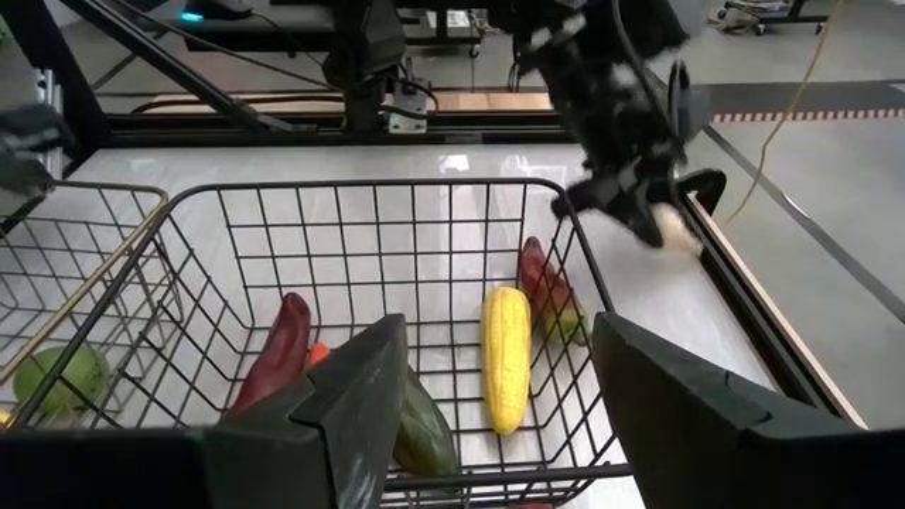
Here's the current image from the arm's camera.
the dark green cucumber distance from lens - 293 millimetres
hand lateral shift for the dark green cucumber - Left: 31 millimetres
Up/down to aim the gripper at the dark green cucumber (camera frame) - Down
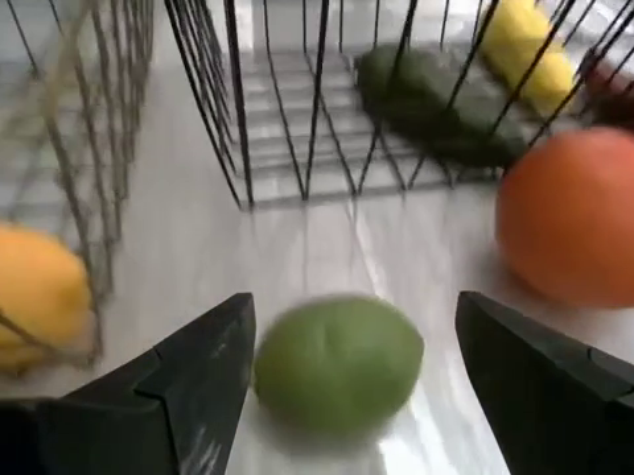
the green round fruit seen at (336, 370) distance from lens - 135 millimetres
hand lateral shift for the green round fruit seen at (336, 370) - Left: 4 millimetres
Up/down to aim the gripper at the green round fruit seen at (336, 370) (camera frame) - Down
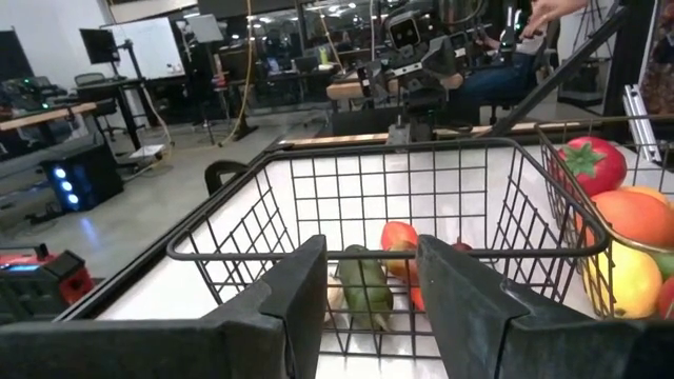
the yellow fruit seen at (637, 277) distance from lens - 273 millimetres
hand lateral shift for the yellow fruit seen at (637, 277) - Right: 230 millimetres
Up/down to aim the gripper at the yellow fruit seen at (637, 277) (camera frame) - Down
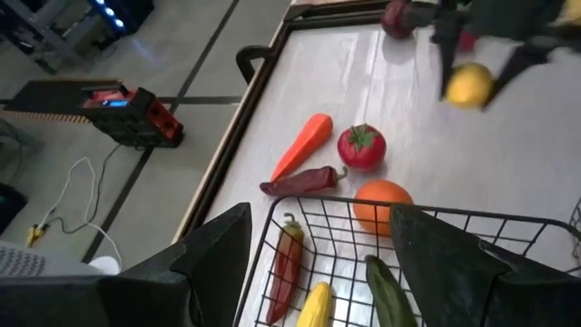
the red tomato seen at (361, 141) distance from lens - 418 millimetres
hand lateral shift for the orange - Right: 96 millimetres
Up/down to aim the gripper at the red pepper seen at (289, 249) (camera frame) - Down
